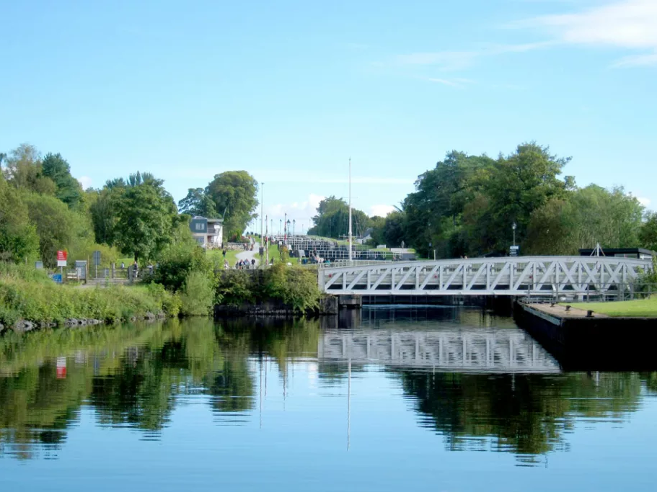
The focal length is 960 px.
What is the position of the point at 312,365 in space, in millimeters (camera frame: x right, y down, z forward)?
(-535, 4038, 32316)

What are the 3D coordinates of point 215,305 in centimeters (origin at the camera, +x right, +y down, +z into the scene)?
(-812, 427, 6923)

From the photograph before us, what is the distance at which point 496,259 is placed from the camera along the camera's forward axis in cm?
7149

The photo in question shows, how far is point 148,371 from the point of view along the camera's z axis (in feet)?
94.7

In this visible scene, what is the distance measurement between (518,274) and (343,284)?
13.9 metres

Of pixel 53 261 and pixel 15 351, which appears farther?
pixel 53 261

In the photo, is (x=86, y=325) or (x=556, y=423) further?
(x=86, y=325)

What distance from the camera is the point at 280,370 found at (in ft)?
99.4

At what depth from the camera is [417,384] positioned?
26736mm

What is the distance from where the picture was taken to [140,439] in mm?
17676

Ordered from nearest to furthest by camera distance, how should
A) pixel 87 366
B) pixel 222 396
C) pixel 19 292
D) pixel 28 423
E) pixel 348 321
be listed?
pixel 28 423, pixel 222 396, pixel 87 366, pixel 19 292, pixel 348 321

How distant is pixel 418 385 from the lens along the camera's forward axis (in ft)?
86.6

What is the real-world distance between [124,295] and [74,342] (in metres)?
18.6

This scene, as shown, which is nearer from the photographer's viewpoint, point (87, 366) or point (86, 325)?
point (87, 366)

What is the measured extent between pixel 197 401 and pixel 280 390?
3.14 m

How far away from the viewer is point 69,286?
181ft

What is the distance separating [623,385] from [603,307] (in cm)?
1941

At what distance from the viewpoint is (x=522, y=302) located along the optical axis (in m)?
68.1

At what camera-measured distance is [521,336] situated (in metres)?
49.3

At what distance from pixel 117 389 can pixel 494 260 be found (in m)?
50.8

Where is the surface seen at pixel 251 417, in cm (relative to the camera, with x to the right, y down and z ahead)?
(-165, 368, 2054)

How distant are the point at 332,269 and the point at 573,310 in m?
31.8

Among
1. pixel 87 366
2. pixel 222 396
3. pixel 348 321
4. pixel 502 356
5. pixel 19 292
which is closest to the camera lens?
pixel 222 396
